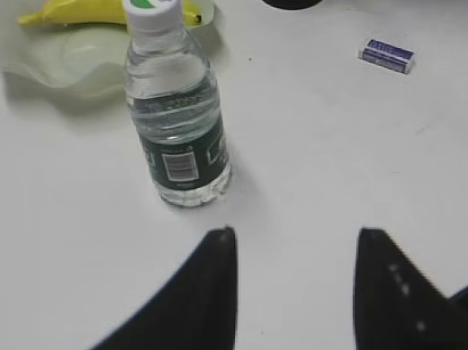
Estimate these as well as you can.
After exchanging the positions of the bottle at (171, 90) and the blue-and-white eraser, would the camera see the blue-and-white eraser as the more distant of the two?
Answer: no
Which way should a wrist camera swing, left or right, to re-center its view from the blue-and-white eraser to the bottle at (171, 90)?
Answer: left
If a hand at the photo's centre retreats from the blue-and-white eraser, does it go right or left?
Answer: left
If a sensor reports each object's distance from the lens in meters, which reading would be higher, the blue-and-white eraser or the bottle at (171, 90)?
Answer: the blue-and-white eraser
Which side of the gripper, from the camera's view, would an incorrect description put the bottle at (171, 90) on, right or left?
Answer: right
